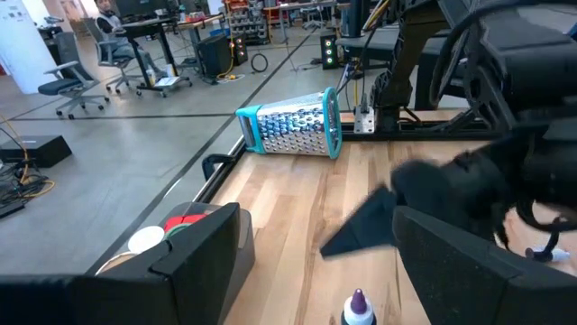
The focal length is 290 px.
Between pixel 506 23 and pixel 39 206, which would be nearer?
pixel 506 23

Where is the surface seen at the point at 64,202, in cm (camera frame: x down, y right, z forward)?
(28.4, -174.1, 222.0)

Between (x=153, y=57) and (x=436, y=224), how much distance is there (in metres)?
5.332

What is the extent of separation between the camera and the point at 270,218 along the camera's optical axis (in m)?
0.546

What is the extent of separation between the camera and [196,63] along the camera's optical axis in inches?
183.08

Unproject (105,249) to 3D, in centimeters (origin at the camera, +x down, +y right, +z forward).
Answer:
(50.7, -111.8, 174.8)

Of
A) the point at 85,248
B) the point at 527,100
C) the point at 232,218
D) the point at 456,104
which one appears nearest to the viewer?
the point at 232,218

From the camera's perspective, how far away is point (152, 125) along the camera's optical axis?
330.3cm

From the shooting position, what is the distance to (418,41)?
49.2 cm

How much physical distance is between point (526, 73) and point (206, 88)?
4410mm

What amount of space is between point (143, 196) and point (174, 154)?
594 mm

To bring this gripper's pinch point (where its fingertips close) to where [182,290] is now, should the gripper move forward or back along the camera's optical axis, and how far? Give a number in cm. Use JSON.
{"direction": "back", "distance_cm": 4.6}

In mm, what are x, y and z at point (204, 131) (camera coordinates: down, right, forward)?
(-352, -894, 3004)

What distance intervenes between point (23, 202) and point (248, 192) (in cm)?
261.0

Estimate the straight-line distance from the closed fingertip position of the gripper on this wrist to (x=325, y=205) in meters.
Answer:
0.453

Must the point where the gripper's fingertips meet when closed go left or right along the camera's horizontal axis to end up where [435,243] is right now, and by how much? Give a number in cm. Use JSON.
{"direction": "right", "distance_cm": 3.0}

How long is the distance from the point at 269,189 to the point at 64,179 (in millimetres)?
2699

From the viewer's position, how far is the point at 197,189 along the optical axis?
2158 millimetres

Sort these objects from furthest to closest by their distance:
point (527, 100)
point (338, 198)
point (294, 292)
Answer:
point (338, 198), point (294, 292), point (527, 100)

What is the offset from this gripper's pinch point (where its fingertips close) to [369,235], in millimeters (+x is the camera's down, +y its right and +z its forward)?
(34, 49, 113)

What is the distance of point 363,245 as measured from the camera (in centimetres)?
22.3

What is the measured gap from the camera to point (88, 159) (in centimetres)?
279.1

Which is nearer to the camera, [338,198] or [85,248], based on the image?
[338,198]

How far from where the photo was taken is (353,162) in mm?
667

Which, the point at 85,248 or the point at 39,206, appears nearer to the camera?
the point at 85,248

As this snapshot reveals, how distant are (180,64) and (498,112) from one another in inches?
200.76

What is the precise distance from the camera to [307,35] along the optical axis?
19.246 feet
